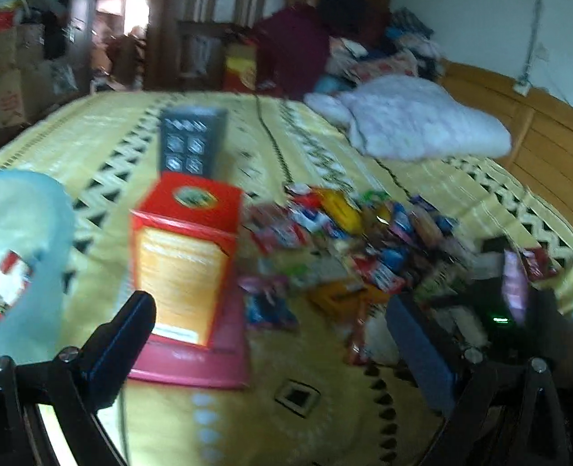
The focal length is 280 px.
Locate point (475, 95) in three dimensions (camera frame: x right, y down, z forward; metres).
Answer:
(1.045, -0.720, 1.105)

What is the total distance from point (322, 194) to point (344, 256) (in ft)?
0.39

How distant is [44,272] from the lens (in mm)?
138

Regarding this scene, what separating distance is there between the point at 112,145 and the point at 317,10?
177.7 centimetres

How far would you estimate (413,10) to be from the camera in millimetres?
1441

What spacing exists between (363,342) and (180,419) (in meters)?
0.21

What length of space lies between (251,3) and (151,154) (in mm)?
1801

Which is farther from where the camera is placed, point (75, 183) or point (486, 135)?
point (486, 135)

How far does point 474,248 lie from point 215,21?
6.972ft

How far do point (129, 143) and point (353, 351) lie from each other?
0.68 m

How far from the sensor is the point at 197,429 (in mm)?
187

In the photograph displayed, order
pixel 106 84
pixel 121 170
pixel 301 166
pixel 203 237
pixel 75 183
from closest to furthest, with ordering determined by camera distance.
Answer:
pixel 203 237 → pixel 75 183 → pixel 121 170 → pixel 301 166 → pixel 106 84

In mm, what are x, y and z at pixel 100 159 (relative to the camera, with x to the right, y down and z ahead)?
(-426, -167, 516)

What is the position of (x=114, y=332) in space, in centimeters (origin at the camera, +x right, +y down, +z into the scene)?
(-5.5, 3.3, 7.4)

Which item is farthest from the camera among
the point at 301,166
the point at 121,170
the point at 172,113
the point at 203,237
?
the point at 301,166

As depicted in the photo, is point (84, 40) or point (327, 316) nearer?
point (327, 316)

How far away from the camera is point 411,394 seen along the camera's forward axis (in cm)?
25.3

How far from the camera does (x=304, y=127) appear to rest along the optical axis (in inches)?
39.72

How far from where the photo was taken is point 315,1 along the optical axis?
159.1 cm

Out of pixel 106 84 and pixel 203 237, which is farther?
pixel 106 84

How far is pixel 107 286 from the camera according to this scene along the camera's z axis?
0.922 ft

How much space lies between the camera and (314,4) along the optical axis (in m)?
1.60

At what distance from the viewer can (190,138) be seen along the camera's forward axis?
12.30 inches
